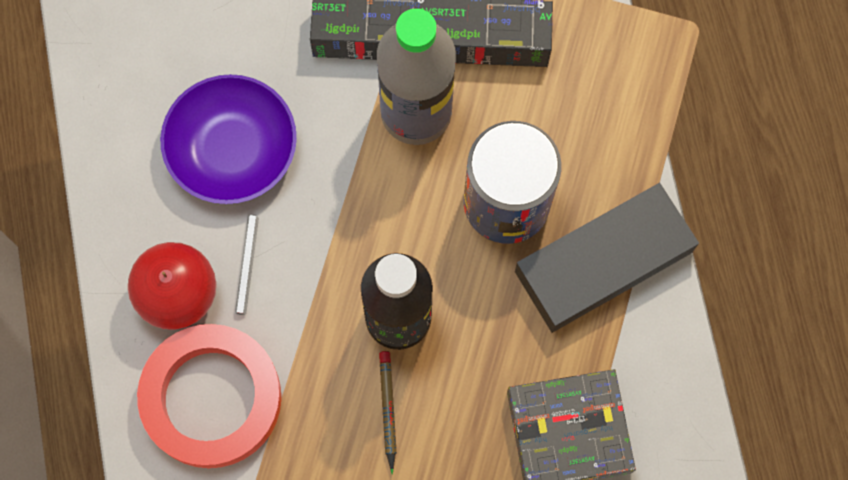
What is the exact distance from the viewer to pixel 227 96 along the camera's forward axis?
1.295 metres

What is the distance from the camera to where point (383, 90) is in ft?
3.959

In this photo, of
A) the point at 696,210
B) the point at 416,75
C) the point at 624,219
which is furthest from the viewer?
the point at 696,210

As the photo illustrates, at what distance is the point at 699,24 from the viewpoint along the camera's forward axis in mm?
2336

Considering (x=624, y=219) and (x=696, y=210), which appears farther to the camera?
(x=696, y=210)

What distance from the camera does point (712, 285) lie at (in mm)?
2229

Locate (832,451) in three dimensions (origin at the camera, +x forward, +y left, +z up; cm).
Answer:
(216.7, -58.8, -30.5)

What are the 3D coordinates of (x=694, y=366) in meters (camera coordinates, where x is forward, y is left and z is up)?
(1.248, -0.224, -0.105)

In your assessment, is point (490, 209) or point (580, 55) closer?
point (490, 209)

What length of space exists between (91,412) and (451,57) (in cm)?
119.0

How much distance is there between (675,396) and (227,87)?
460 mm

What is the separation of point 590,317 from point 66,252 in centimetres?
118.9

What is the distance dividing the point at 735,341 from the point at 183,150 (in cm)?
115.9

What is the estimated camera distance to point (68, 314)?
2.213 meters

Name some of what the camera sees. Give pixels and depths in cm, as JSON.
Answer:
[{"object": "block", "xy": [605, 257], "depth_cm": 123.6}]

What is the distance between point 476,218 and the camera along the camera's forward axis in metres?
1.236

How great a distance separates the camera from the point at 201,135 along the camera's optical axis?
1.293m

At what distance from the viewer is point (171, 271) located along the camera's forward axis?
3.932ft
